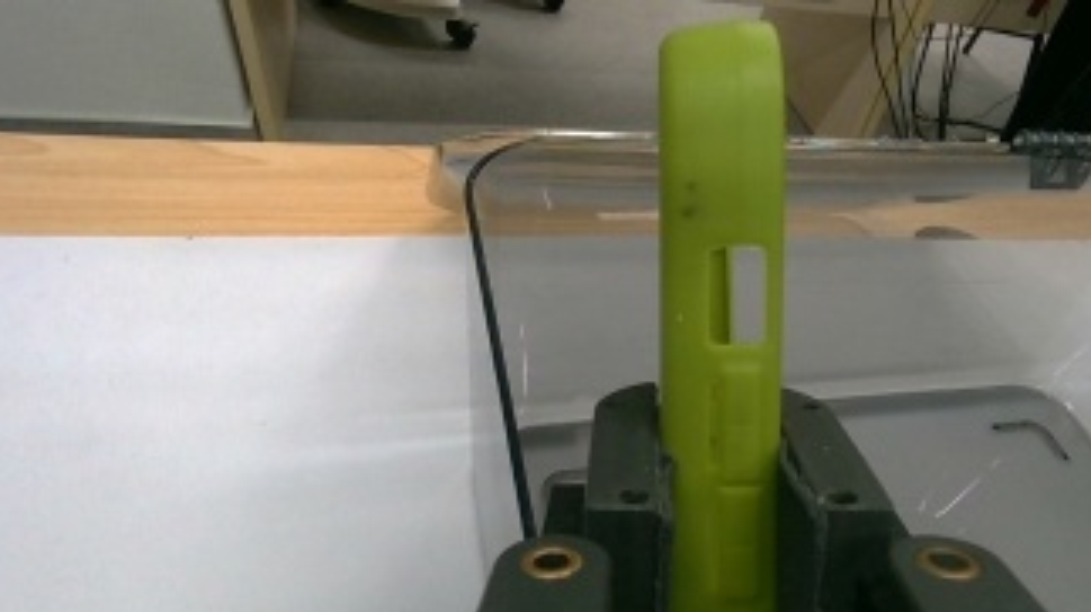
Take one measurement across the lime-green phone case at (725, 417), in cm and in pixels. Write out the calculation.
Real size ≈ 1.5 cm
Edge pixels: (660, 417), (778, 417)
Apparent size = 778 − 660 = 118 px
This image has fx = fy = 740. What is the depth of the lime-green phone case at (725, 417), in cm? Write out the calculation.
Distance from the camera = focal length × real size / apparent size = 740 × 1.5 / 118 = 9.4 cm
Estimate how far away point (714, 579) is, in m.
0.094
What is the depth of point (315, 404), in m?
0.224
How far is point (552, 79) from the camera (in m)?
1.696
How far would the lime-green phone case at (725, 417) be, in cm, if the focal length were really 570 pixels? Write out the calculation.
Distance from the camera = focal length × real size / apparent size = 570 × 1.5 / 118 = 7.2 cm
